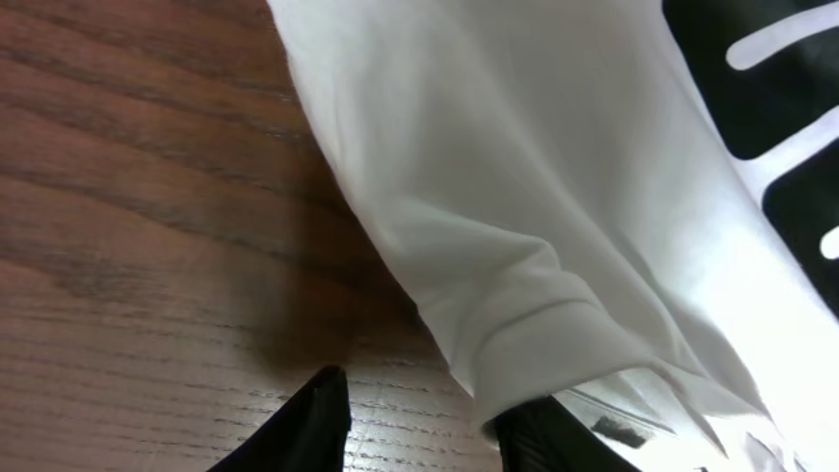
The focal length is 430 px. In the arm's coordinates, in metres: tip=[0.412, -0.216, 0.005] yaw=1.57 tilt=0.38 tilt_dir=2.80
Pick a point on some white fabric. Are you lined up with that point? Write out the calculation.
White fabric: pixel (586, 256)
Where the gripper would land: (412, 364)
Gap right in the picture ≈ 0.042 m
Gap up in the picture ≈ 0.028 m
Picture right, in the arm's axes = (cos(yaw), sin(yaw)) = (cos(1.57), sin(1.57)) = (0.001, 1.000)
Picture up, in the arm's axes = (-sin(yaw), cos(yaw)) = (-1.000, 0.001)
Move = gap right × picture right + gap up × picture up = 0.042 × (0.001, 1.000) + 0.028 × (-1.000, 0.001) = (-0.028, 0.042) m
New position = tip + move = (0.412, -0.216) + (-0.028, 0.042) = (0.384, -0.174) m
Length of the move = √((-0.028)² + 0.042²) = 0.050 m
Lined up (within 0.02 m)? 0.050 ≥ 0.02, so no
